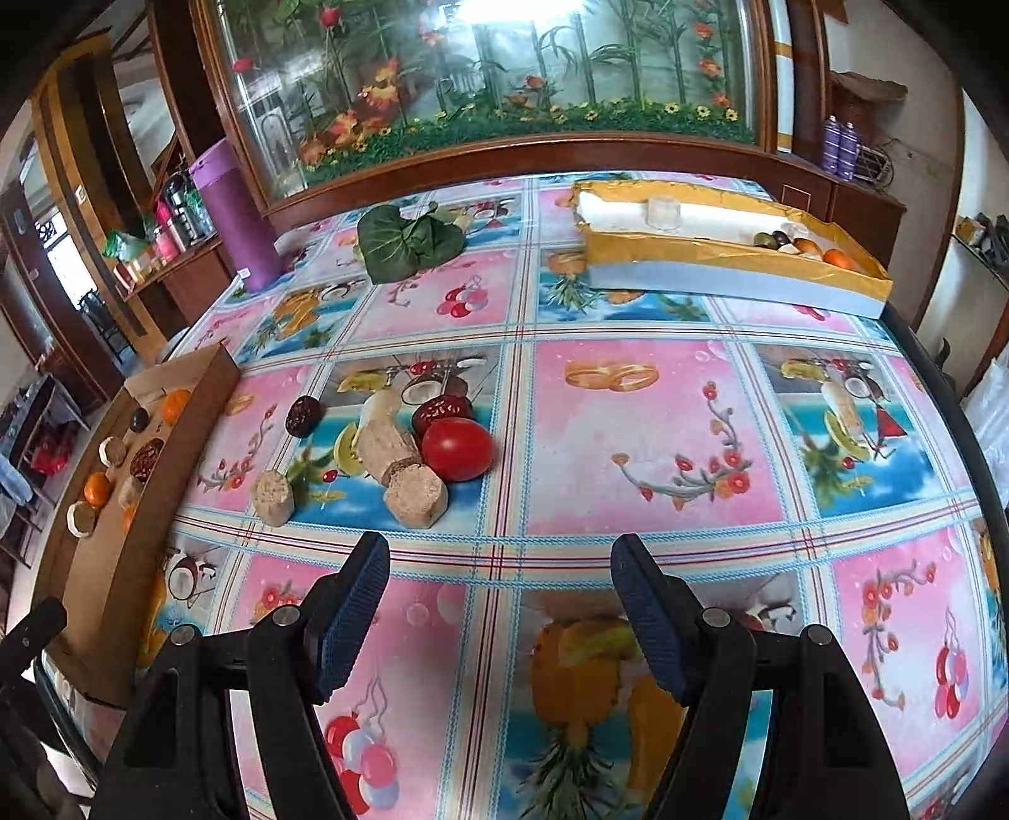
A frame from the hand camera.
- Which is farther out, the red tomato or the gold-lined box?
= gold-lined box
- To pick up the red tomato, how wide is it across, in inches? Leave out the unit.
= 1.3
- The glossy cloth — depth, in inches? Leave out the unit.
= 7.3
